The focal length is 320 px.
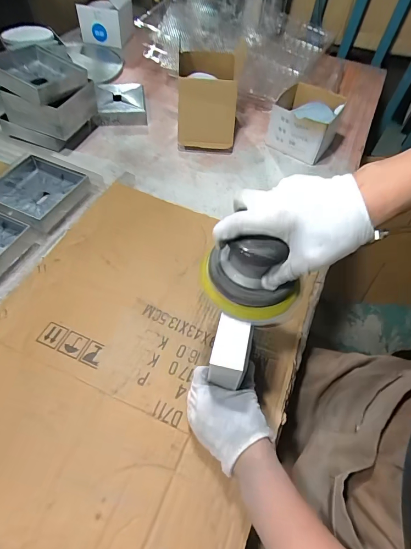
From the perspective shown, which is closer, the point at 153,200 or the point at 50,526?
the point at 50,526

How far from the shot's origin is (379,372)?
43.1cm

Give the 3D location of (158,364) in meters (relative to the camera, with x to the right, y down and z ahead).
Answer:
(-0.064, 0.124, 0.437)

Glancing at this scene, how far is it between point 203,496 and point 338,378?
25.8 cm

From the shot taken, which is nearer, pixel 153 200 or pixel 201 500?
pixel 201 500

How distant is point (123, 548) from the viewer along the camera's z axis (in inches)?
12.92

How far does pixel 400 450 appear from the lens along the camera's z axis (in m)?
0.30

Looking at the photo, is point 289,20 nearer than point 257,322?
No

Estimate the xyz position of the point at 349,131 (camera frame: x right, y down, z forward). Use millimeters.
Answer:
(373, -368, 825)

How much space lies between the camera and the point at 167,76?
945 mm

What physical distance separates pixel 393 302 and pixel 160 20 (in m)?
1.38

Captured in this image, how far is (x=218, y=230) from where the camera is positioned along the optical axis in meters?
0.30

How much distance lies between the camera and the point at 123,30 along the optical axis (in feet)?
3.59

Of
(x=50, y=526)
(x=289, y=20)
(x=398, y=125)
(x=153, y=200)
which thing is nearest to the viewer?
(x=50, y=526)

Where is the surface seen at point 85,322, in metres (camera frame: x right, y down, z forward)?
(-0.176, 0.070, 0.471)

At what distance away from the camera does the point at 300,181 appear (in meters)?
0.30

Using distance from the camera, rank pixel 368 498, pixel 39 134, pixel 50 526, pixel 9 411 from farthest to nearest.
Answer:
pixel 39 134
pixel 9 411
pixel 50 526
pixel 368 498

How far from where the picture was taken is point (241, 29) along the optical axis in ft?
3.15

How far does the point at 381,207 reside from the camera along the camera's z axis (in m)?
0.27

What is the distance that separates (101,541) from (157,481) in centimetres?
7.4

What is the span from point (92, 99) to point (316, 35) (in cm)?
70.1

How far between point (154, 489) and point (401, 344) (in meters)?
1.35
